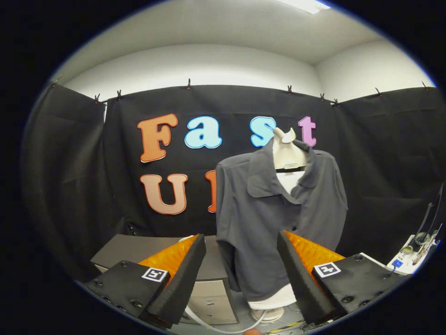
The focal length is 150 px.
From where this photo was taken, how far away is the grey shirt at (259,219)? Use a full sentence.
The distance from the camera to the grey shirt at (259,219) is 0.345 m.

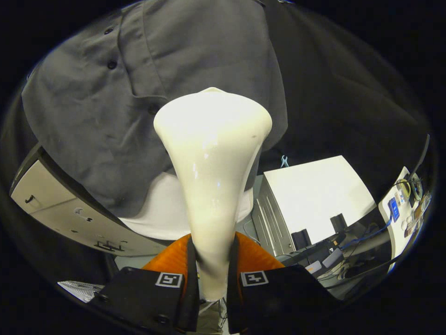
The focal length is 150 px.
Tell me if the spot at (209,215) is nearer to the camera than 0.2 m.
yes

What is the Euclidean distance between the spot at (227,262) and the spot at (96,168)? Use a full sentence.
A straight line from the spot at (227,262) to the spot at (96,168) would be 0.254 m long.

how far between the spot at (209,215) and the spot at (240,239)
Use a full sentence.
The 3D distance between the spot at (209,215) and the spot at (240,239) comes to 0.037 m.

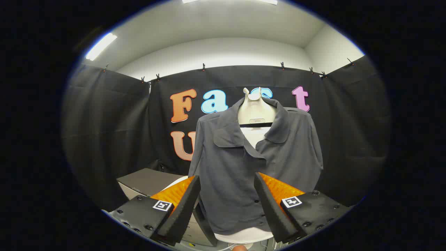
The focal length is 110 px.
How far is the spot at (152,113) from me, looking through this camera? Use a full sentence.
The spot at (152,113) lies at roughly 0.966 m from the camera.

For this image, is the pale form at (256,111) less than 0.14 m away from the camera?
no

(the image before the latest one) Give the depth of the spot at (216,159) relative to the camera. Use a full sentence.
In camera coordinates, the spot at (216,159) has a depth of 0.114 m.

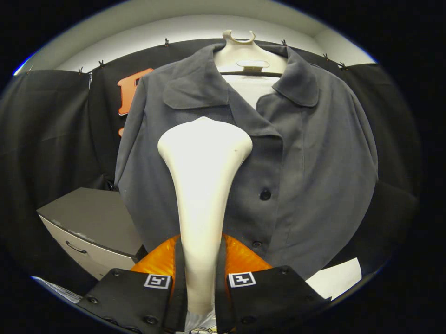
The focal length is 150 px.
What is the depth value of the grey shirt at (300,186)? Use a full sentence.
The distance between the lens and the grey shirt at (300,186) is 0.180 m.

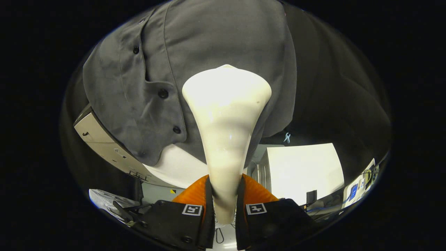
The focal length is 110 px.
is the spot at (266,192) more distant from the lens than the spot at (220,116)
no

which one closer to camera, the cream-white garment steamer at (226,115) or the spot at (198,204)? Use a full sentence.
Of the cream-white garment steamer at (226,115) and the spot at (198,204), the camera is closer to the spot at (198,204).

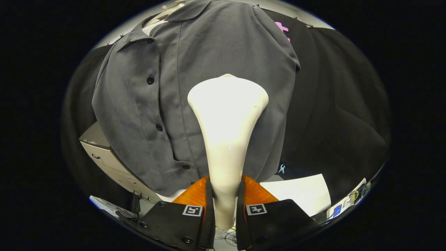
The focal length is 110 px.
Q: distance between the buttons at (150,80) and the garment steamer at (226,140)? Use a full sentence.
As the crow flies, the buttons at (150,80) to the garment steamer at (226,140) is 0.168 m.

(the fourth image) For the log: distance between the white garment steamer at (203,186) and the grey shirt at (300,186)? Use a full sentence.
The estimated distance from the grey shirt at (300,186) to the white garment steamer at (203,186) is 0.137 m.

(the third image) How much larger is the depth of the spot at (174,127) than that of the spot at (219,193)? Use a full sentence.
The spot at (174,127) is farther from the camera than the spot at (219,193) by 0.684 m.

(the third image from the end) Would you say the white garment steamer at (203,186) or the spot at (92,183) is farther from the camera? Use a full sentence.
Looking at the white garment steamer at (203,186) and the spot at (92,183), the one further back is the spot at (92,183).

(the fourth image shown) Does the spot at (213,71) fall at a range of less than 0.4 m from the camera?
yes

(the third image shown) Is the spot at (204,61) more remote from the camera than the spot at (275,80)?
yes

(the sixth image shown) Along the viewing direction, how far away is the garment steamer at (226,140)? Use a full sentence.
In camera coordinates, the garment steamer at (226,140) has a depth of 0.111 m.

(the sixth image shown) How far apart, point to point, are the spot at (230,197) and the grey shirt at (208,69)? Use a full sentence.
The actual distance between the spot at (230,197) and the grey shirt at (208,69) is close to 0.195 m.

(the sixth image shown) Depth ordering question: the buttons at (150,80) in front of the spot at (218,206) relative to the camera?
no

